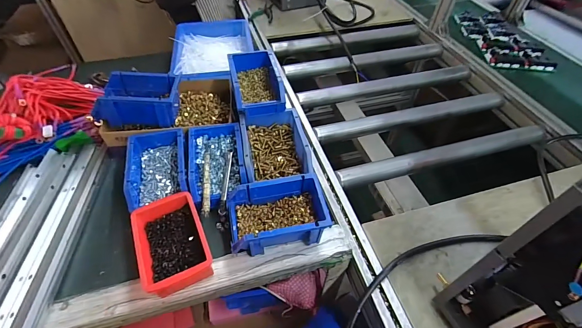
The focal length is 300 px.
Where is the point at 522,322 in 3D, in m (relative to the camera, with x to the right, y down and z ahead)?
(0.298, 0.204, 0.384)

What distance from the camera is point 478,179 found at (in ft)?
5.09

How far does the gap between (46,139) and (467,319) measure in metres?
0.84

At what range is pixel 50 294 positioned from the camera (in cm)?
43.9

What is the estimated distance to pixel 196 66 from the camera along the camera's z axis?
776 mm

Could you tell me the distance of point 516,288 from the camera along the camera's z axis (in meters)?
0.40

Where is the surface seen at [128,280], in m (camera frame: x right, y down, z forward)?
(-0.253, 0.182, 0.465)

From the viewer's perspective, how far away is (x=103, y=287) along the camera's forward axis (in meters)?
0.46

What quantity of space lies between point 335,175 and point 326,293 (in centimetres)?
24.6

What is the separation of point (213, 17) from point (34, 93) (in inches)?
27.99

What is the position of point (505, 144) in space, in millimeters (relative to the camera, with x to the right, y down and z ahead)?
(532, -49, 739)

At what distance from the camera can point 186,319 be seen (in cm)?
77.0

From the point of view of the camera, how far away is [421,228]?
0.57 m

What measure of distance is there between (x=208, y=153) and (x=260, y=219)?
0.18 metres

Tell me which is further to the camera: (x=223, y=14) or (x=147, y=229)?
(x=223, y=14)

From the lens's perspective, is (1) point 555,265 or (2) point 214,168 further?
(2) point 214,168

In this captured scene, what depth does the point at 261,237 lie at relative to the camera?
0.45m

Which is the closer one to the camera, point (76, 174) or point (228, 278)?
point (228, 278)

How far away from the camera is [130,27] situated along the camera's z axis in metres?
1.55

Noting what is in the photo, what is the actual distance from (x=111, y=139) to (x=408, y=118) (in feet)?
2.34

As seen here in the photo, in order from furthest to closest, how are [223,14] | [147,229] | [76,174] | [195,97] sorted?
[223,14] → [195,97] → [76,174] → [147,229]

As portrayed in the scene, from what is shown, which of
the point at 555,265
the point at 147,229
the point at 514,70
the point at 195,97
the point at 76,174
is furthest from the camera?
the point at 514,70

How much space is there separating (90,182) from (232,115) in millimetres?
303
